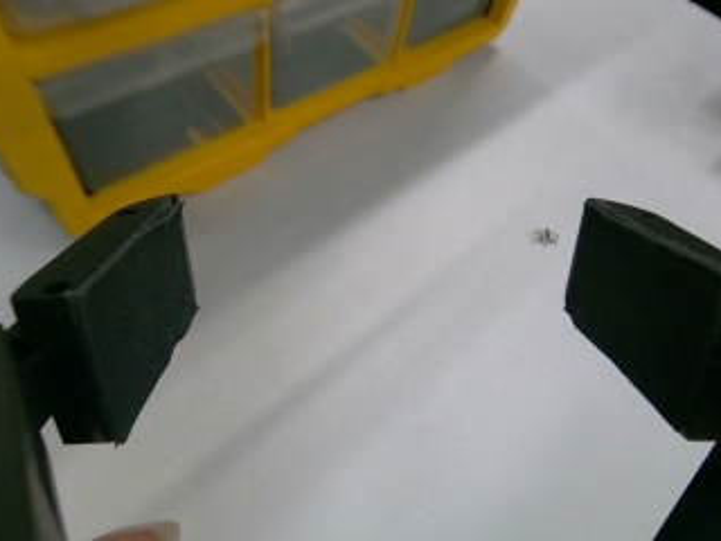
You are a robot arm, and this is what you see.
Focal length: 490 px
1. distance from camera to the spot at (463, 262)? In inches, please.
12.6 in.
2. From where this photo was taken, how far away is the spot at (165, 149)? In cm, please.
28.3 cm.
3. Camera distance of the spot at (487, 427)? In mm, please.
266 mm.
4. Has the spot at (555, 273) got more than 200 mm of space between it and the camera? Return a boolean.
True
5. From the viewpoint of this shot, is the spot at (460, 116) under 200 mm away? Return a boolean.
False
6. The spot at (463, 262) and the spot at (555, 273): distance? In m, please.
0.064 m.
